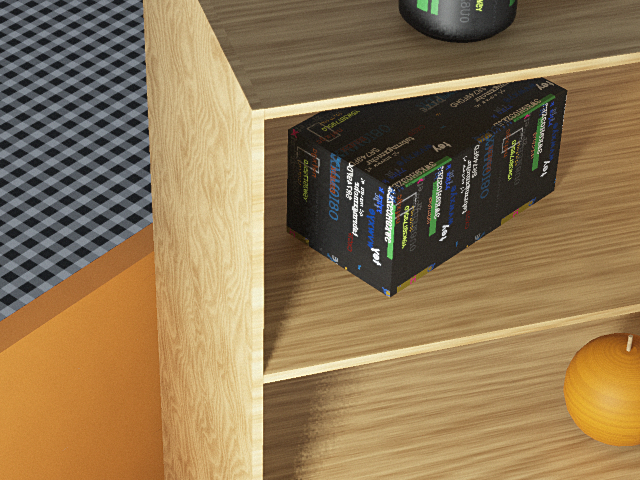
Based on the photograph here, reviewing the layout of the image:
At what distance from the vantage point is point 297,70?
29.78 inches

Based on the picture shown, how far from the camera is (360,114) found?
881 millimetres

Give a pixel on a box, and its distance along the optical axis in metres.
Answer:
(420, 175), 0.841 metres

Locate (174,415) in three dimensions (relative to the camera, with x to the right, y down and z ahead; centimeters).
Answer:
(-8.9, 10.7, 107.5)

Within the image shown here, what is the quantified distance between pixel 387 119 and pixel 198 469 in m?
0.262

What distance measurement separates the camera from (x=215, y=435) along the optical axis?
0.946 metres

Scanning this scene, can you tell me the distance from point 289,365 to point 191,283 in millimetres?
127

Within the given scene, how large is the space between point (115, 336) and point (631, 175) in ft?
1.059

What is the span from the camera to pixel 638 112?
100.7cm

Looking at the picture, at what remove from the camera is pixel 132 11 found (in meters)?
3.022

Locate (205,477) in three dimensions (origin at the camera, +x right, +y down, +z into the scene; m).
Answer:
(-0.065, 0.135, 1.001)

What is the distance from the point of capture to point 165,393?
1096 millimetres

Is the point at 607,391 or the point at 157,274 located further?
the point at 157,274

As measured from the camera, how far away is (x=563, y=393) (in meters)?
1.040

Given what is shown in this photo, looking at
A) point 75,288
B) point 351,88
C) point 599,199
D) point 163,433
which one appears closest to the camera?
point 351,88

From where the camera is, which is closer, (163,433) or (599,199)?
(599,199)

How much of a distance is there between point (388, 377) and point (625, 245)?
0.198 metres

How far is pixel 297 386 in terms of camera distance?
1039 mm
